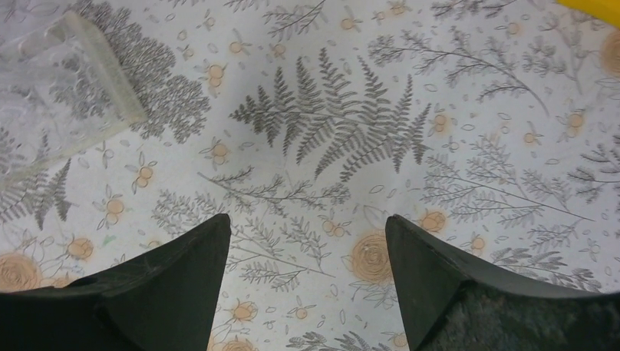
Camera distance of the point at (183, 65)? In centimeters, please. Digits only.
25.5
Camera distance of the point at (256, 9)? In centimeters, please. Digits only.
25.6
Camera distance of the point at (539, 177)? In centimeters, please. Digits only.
27.8
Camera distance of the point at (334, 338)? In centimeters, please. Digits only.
27.8
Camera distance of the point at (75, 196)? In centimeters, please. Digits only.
25.8
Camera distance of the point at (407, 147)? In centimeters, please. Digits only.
27.0
